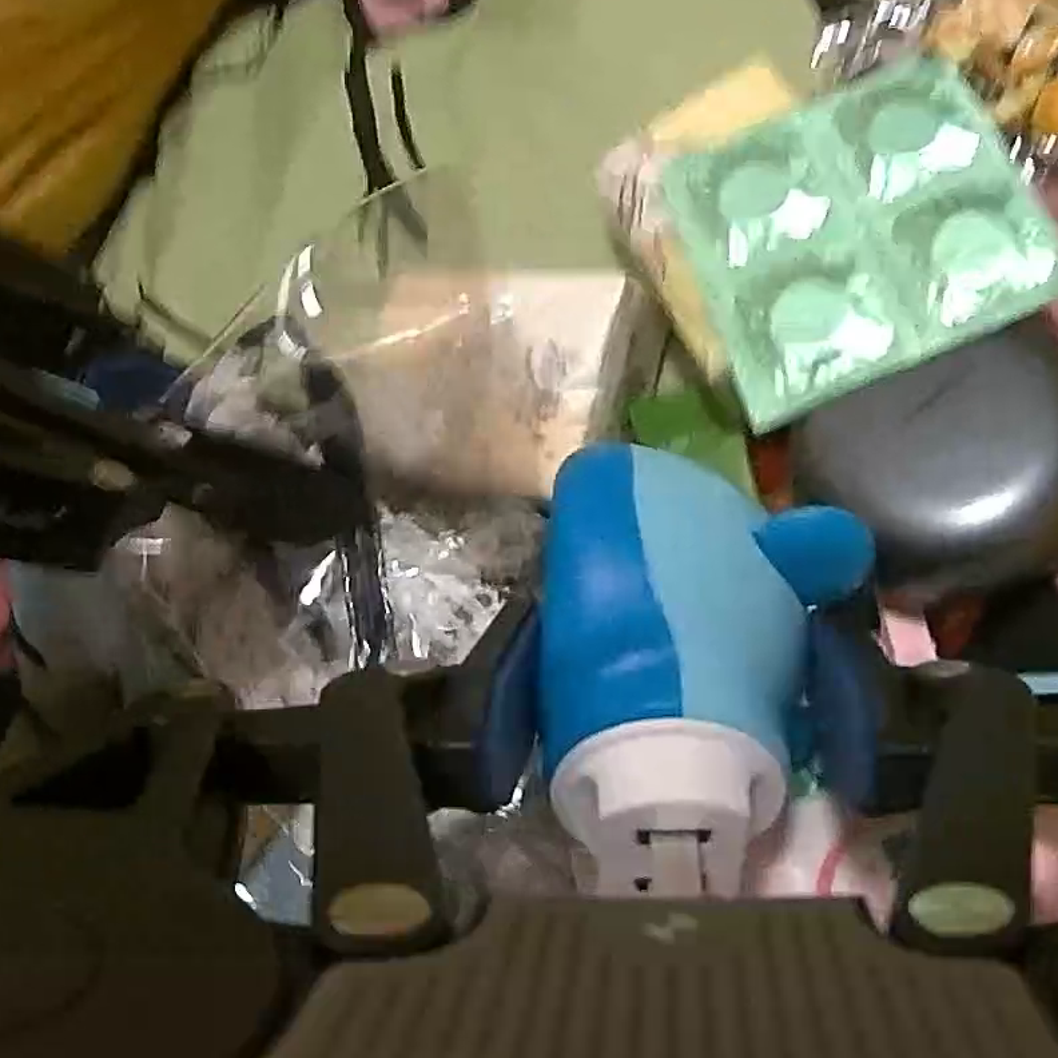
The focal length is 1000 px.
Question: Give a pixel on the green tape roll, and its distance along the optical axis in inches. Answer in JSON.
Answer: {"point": null, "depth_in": null}

Question: At which pixel can you see a dark grey oval case, and how far away, in inches? Answer in JSON.
Answer: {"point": [966, 470], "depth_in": 7}

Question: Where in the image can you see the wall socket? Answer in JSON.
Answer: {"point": null}

Question: Where in the image do you see the green blister pack, and how far from the camera (in inches)? Answer in JSON.
Answer: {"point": [859, 230], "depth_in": 8}

